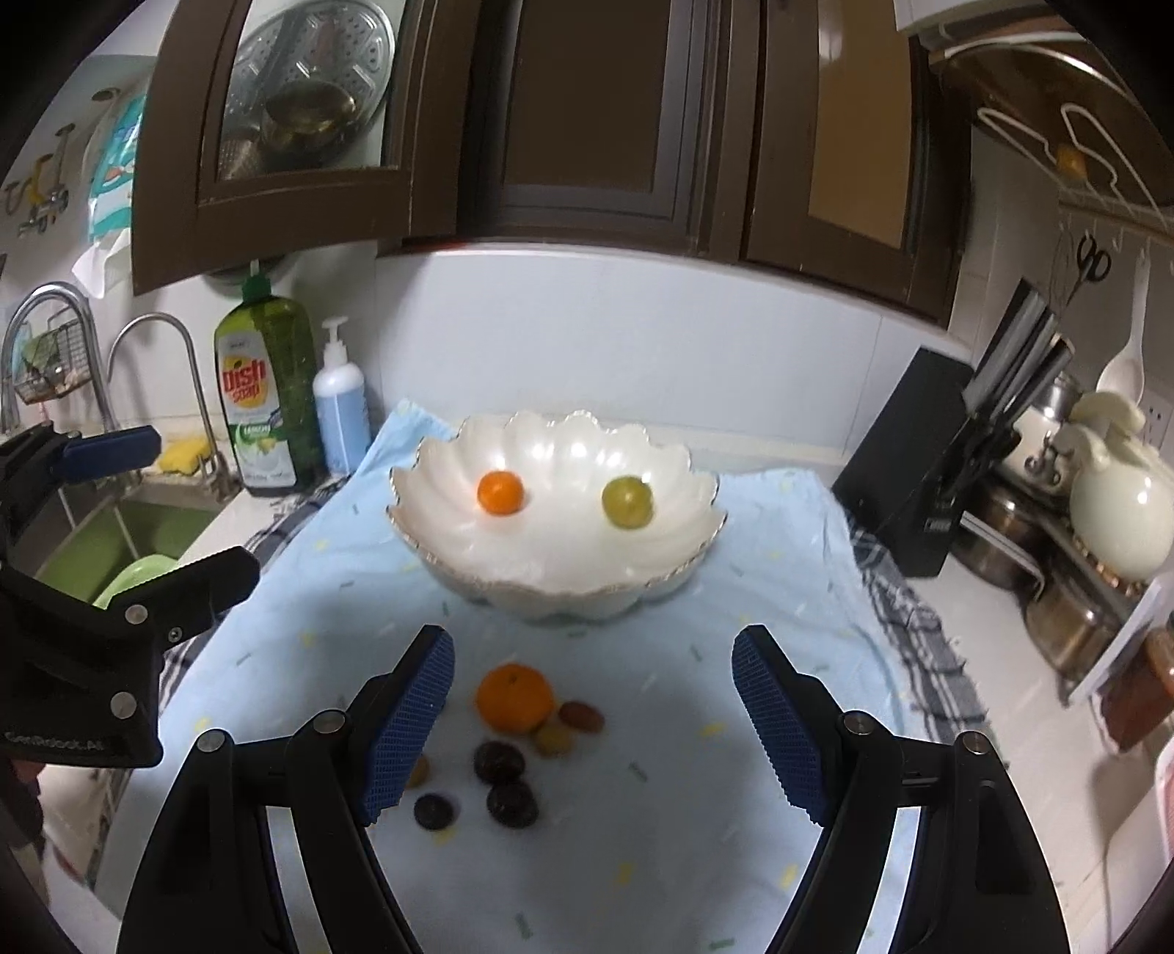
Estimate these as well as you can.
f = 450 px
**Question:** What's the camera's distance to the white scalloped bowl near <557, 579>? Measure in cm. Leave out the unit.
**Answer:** 36.2

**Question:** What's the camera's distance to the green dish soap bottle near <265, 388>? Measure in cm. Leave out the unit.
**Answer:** 36.1

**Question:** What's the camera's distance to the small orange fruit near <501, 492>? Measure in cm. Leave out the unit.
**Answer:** 41.6

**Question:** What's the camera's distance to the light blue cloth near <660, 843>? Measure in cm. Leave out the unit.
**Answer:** 19.3

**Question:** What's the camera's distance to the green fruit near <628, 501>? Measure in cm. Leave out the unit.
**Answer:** 40.6

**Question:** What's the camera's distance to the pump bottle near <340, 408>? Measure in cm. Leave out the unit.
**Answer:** 41.9

